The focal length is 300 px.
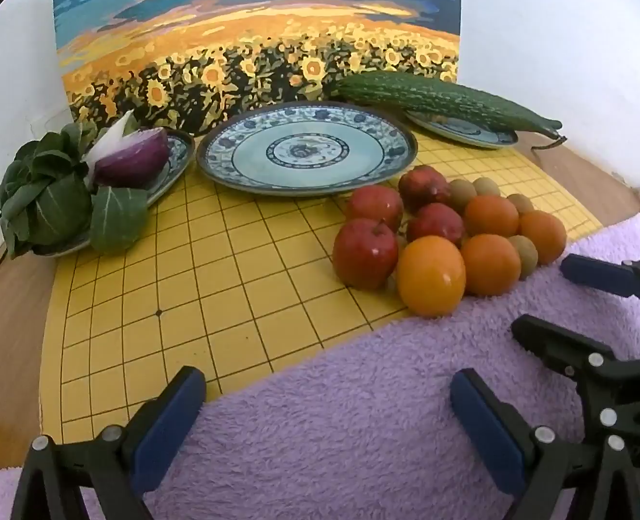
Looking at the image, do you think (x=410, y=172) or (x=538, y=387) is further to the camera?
(x=410, y=172)

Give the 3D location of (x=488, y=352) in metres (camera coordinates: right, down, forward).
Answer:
(0.074, 0.039, 0.110)

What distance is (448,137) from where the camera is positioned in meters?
0.26

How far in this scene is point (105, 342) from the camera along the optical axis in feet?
0.40

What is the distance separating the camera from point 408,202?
175 mm

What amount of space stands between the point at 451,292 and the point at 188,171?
0.22 metres

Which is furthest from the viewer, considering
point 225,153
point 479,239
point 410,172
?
point 225,153

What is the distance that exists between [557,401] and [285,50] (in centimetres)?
36.8

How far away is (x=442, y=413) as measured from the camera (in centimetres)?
9.3

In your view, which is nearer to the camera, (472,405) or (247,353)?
(472,405)

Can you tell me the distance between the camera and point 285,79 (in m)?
0.29

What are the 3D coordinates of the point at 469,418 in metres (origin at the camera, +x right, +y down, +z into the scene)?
(0.050, 0.052, 0.079)

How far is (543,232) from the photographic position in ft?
0.45

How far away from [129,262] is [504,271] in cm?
21.1

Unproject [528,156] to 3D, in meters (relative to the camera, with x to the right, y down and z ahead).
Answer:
(0.252, -0.134, 0.280)

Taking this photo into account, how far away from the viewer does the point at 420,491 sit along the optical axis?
73mm

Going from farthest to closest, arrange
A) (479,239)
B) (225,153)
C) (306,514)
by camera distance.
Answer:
(225,153) > (479,239) > (306,514)

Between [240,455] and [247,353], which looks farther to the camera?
[247,353]

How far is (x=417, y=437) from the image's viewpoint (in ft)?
0.29

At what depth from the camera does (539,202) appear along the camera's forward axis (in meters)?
0.20

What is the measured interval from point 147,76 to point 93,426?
309 millimetres

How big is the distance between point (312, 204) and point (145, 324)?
0.12 meters

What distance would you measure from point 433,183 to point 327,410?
0.14m
